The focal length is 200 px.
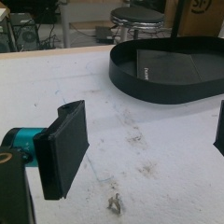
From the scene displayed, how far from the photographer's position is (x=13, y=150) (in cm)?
7.3

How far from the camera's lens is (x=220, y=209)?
0.153 meters

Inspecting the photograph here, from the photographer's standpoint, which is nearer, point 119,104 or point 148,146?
point 148,146

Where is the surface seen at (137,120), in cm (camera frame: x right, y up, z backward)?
(3.0, -1.0, -23.3)

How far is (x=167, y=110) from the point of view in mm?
251

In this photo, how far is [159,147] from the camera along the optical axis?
0.203 metres

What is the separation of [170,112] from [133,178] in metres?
0.108

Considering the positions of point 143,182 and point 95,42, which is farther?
point 95,42

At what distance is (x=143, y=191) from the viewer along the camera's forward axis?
16.5 cm

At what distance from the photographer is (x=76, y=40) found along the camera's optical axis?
218.2cm

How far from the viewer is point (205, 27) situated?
7.692 feet

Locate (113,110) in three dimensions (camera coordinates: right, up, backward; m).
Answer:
(0.002, 0.002, -0.247)

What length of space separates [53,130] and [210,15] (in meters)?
2.714

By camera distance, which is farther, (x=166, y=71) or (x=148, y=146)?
(x=166, y=71)

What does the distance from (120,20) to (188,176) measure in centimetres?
106.6

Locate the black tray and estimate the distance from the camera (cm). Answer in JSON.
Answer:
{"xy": [188, 70], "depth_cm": 30.8}

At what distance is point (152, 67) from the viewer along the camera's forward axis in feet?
1.015

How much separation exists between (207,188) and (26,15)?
5.820ft
